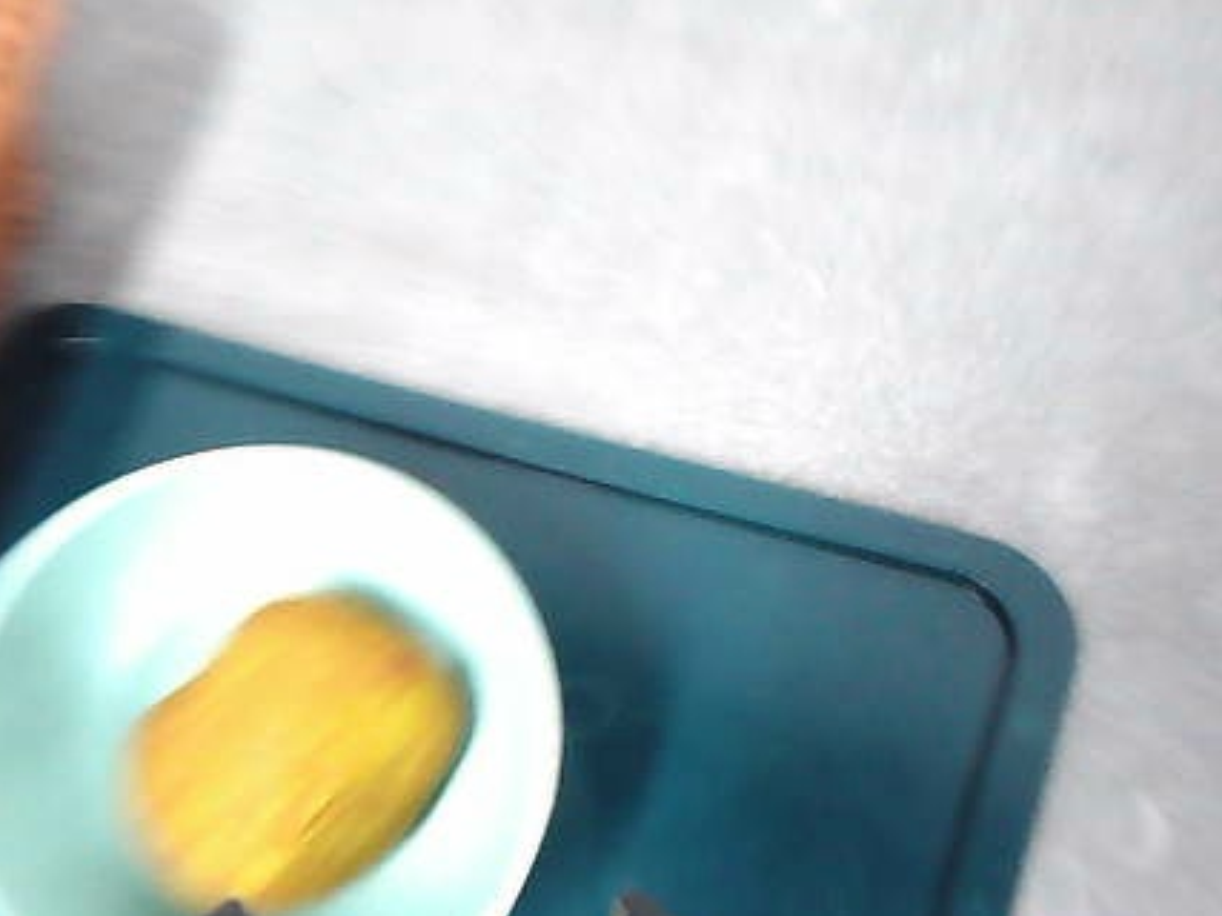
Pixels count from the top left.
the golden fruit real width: 3 in
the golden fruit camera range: 10 in
